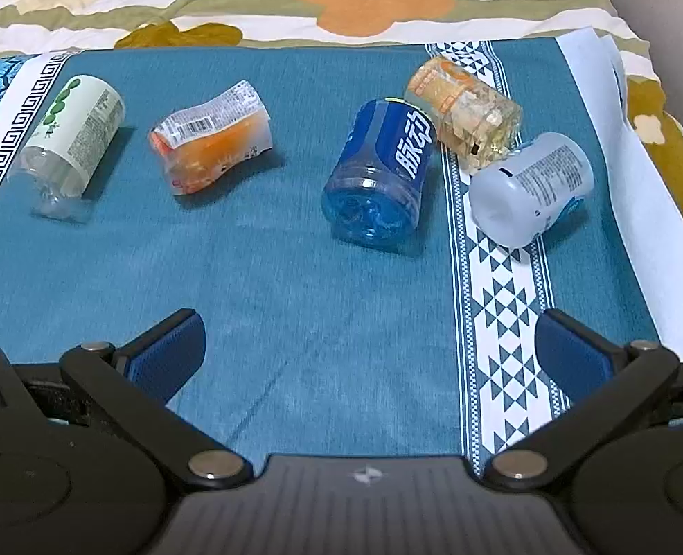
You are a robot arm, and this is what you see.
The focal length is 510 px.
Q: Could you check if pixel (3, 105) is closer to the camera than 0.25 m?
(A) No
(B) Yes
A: A
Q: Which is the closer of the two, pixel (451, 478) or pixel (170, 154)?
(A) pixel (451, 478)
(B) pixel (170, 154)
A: A
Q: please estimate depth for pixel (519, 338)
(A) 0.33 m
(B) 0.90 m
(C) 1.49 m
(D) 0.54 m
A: A
